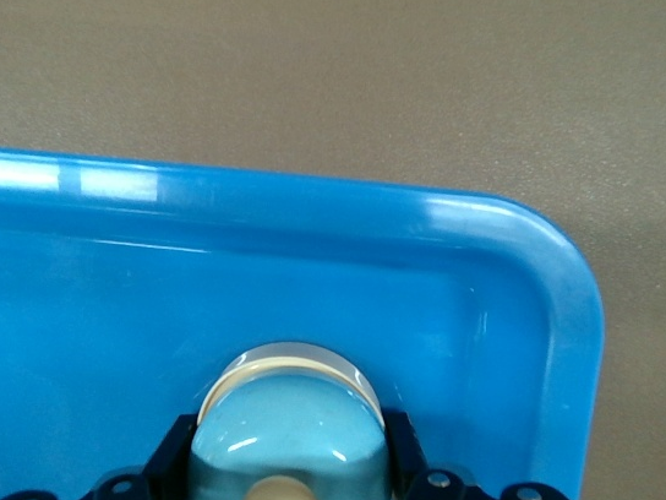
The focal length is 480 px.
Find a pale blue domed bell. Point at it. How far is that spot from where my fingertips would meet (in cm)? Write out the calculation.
Where the fingertips would meet: pixel (292, 433), depth ≈ 16.4 cm
Pale blue domed bell: pixel (290, 449), depth ≈ 12.1 cm
Ahead = object depth - fingertip depth = 12.1 - 16.4 = -4.3 cm
Right of the fingertips ≈ 0.2 cm
Down from the fingertips ≈ -1.2 cm
Straight-line distance = √(ahead² + right² + down²) = √((-4.3)² + 0.2² + (-1.2)²) = 4.5 cm
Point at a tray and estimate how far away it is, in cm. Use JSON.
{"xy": [298, 272], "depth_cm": 15.0}
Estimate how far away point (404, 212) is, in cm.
11.7
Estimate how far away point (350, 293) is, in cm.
15.0
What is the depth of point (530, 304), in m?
0.125
